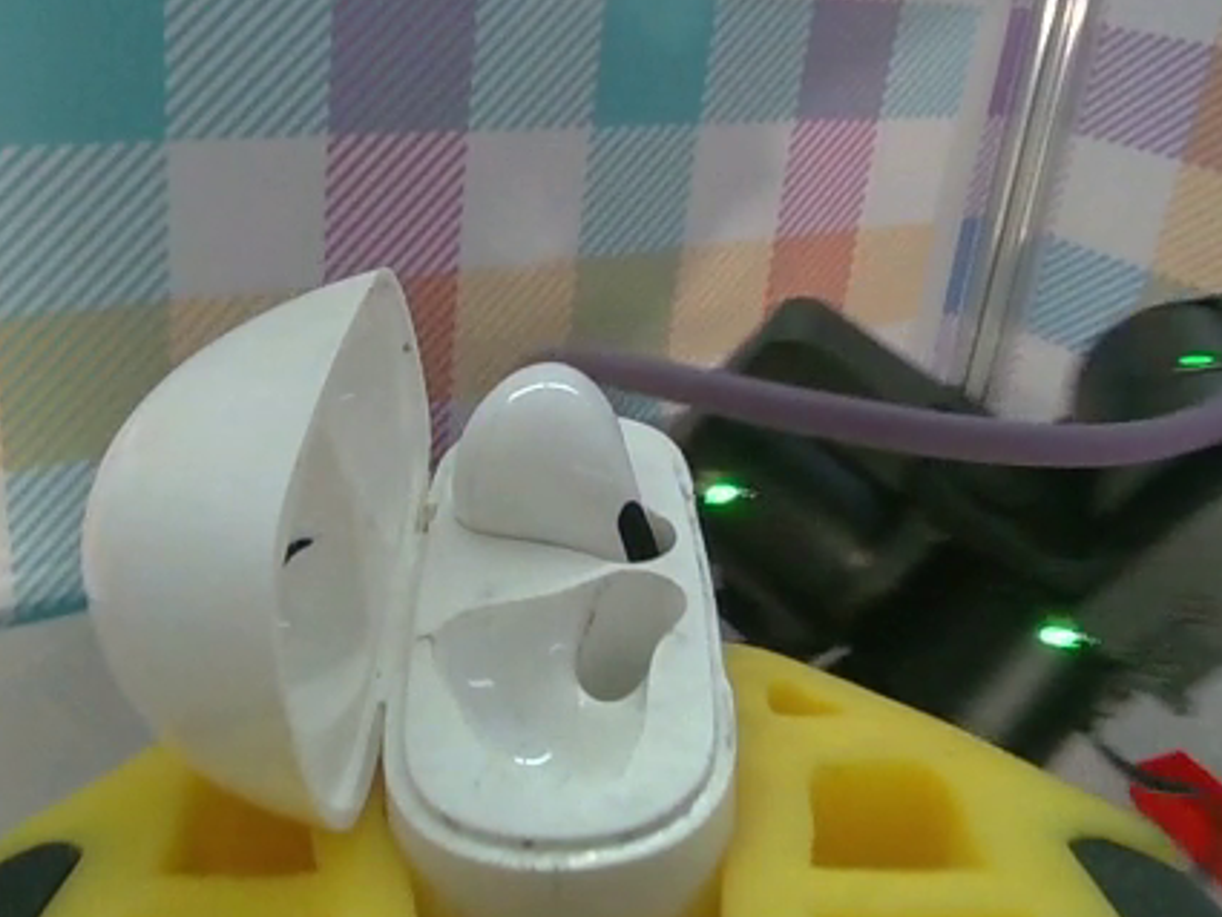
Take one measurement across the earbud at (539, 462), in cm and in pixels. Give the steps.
Physical span ≈ 1.2 cm
Opposite edges: (455, 462), (628, 462)
Apparent span = 628 - 455 = 173 px
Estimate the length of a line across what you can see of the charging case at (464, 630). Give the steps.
Physical span ≈ 4.0 cm
Opposite edges: (164, 380), (723, 846)
Apparent span = √((723 - 164)² + (846 - 380)²) = 728 px
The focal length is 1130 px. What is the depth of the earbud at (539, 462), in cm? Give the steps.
Depth = focal length · physical span / apparent span = 1130 · 1.2 / 173 = 7.8 cm
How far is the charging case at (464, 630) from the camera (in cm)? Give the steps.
Depth = focal length · physical span / apparent span = 1130 · 4.0 / 728 = 6.2 cm
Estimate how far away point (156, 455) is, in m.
0.060
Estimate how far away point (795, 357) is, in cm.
26.5
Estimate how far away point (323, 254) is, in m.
0.652
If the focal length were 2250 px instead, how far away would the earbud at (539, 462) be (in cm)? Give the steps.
Depth = focal length · physical span / apparent span = 2250 · 1.2 / 173 = 15.6 cm
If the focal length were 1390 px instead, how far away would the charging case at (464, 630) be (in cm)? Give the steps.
Depth = focal length · physical span / apparent span = 1390 · 4.0 / 728 = 7.6 cm
